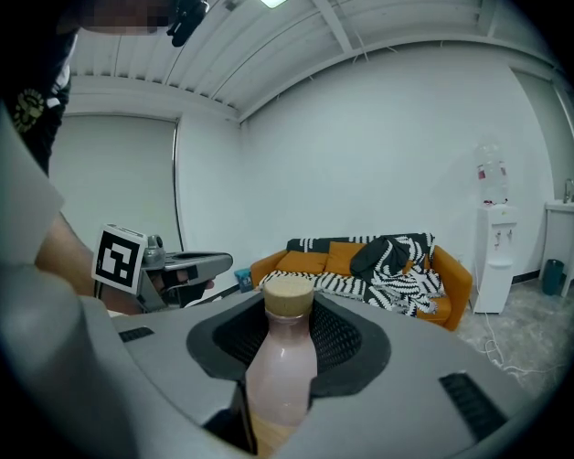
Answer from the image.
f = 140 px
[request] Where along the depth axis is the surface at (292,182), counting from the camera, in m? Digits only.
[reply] 1.712
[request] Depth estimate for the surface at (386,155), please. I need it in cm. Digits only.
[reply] 104.3
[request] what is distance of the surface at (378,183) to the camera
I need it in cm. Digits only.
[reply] 113.6
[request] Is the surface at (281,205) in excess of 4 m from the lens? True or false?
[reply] False.
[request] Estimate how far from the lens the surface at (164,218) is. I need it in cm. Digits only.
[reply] 144.6
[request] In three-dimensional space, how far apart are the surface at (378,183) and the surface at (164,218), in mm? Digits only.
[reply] 2488
